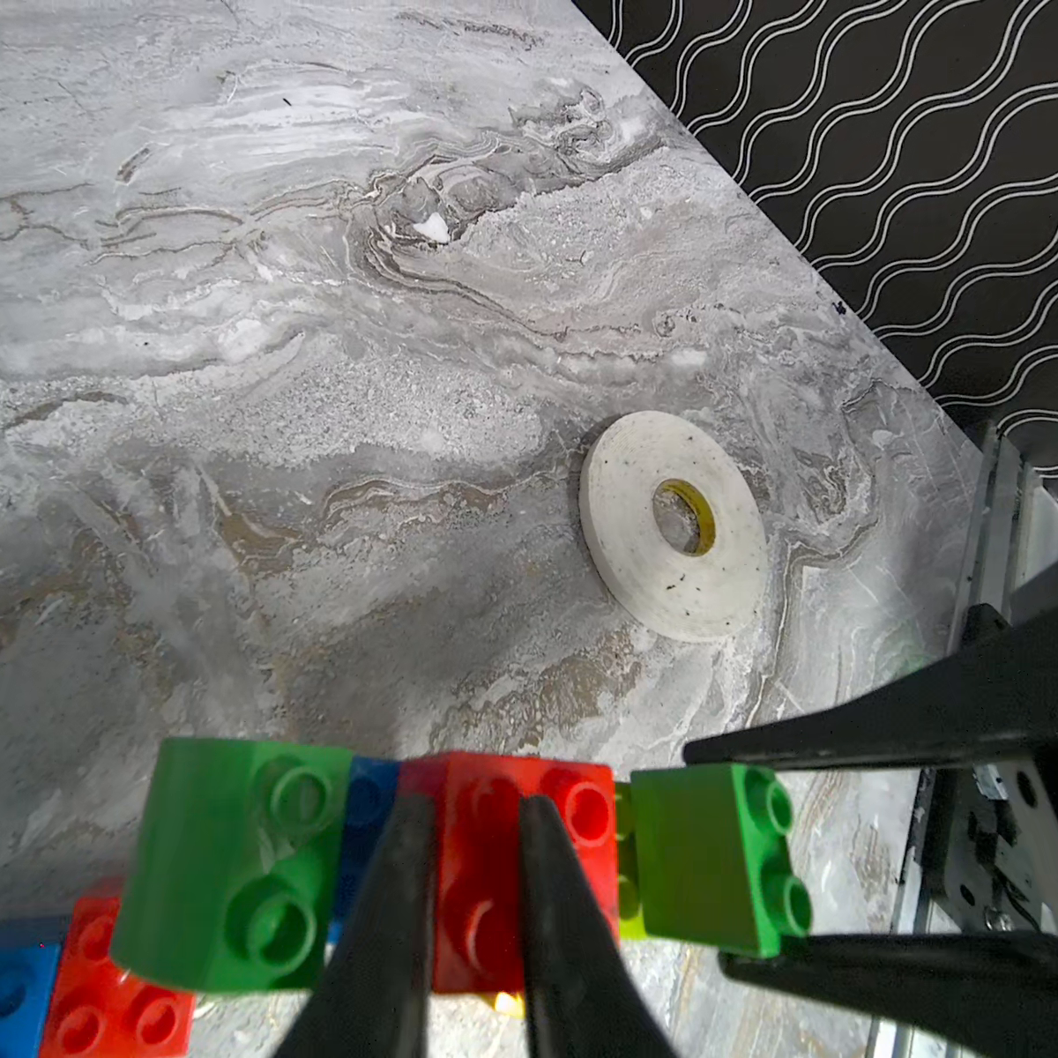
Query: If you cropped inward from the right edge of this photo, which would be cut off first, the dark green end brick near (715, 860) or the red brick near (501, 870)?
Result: the dark green end brick
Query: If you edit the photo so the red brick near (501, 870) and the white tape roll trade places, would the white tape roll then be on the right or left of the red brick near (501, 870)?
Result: left
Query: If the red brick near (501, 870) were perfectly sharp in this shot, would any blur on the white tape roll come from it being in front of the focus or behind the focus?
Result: behind the focus
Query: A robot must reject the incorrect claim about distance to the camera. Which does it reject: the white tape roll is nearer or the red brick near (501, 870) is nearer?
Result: the white tape roll is nearer
